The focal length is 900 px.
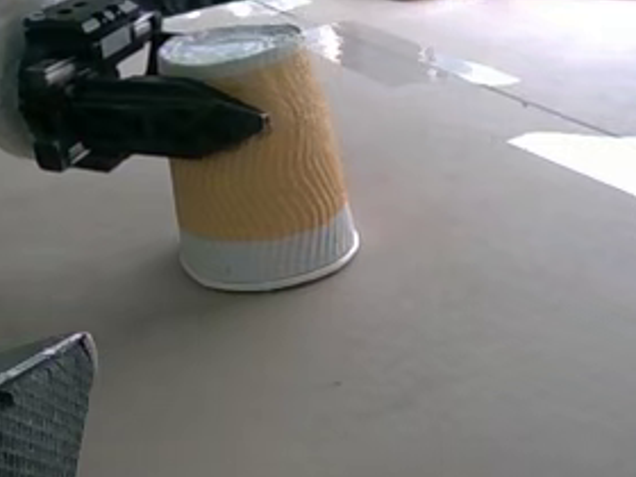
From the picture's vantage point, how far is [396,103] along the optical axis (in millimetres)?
498

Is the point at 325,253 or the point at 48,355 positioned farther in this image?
the point at 325,253

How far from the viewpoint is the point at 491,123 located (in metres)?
0.452

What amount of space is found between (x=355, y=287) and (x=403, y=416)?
82mm

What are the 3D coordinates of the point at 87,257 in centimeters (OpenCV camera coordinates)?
(-10.0, 0.9, 39.5)

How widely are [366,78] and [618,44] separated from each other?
15.0cm

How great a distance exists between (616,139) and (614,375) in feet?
0.586

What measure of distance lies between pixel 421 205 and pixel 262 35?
4.11 inches

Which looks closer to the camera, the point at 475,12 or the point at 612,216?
the point at 612,216

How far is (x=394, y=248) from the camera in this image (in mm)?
357

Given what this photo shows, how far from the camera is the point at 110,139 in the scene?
1.082ft

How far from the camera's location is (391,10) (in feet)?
2.218

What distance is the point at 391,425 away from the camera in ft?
0.855

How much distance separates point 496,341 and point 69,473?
0.703 ft

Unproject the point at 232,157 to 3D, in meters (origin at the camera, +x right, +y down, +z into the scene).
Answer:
(-0.030, -0.028, 0.322)

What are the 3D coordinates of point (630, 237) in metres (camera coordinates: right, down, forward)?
(0.118, 0.000, 0.335)

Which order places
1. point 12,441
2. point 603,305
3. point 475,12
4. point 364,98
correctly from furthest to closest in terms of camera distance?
point 475,12 → point 364,98 → point 603,305 → point 12,441

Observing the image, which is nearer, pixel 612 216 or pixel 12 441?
pixel 12 441

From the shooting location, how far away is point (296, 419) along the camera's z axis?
0.271 m

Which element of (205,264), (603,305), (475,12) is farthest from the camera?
(475,12)

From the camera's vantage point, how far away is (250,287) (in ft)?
1.106

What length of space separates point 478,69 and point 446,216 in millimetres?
182

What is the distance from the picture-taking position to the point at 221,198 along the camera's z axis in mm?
329
